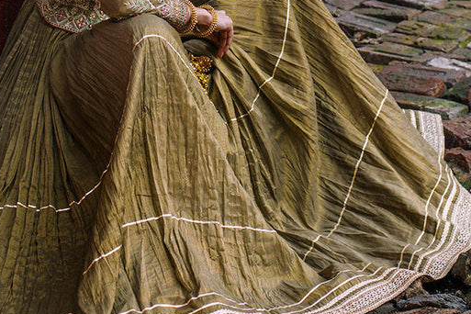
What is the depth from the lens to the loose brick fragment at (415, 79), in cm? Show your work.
Edges: (376, 74), (446, 84)
Actual size across the line of sight ≈ 36.3 cm
Size in pixels = √((446 - 376)² + (84 - 74)²) = 71 px
Focal length ≈ 990 px
Distance = focal length × actual size / size in pixels = 990 × 36.3 / 71 = 506.2 cm
